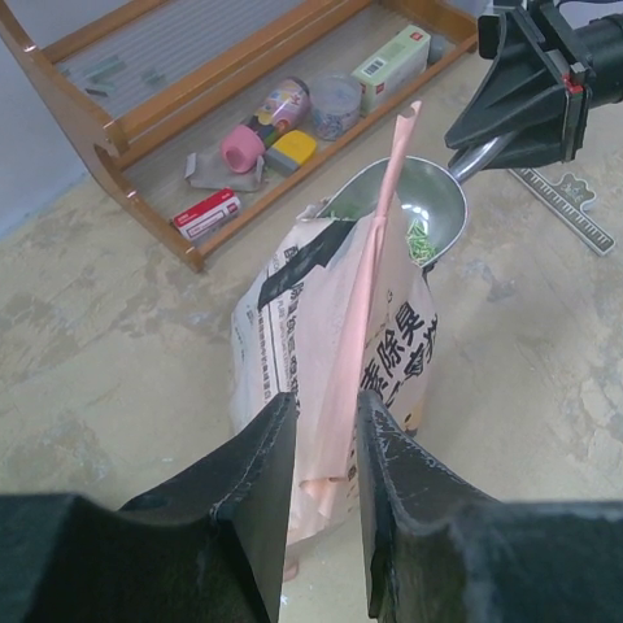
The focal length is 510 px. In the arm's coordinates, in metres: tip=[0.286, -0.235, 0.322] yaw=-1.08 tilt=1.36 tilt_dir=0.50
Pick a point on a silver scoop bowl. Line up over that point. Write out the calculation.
Silver scoop bowl: pixel (428, 191)
Going straight down, the gripper lands at: (349, 532)
Error right in the picture ≈ 0.061 m
Error up in the picture ≈ 0.197 m
Picture right, in the arm's axes = (cos(yaw), sin(yaw)) = (cos(-1.08), sin(-1.08)) = (0.471, -0.882)
Picture up, in the arm's axes = (-sin(yaw), cos(yaw)) = (0.882, 0.471)
Move = error right * picture right + error up * picture up = 0.061 * (0.471, -0.882) + 0.197 * (0.882, 0.471) = (0.202, 0.039) m
Target = tip + move = (0.286, -0.235) + (0.202, 0.039) = (0.488, -0.196) m
Distance to move = sqrt(0.202^2 + 0.039^2) = 0.206 m
Lined up to begin with (within 0.02 m)? 0.206 >= 0.02, so no
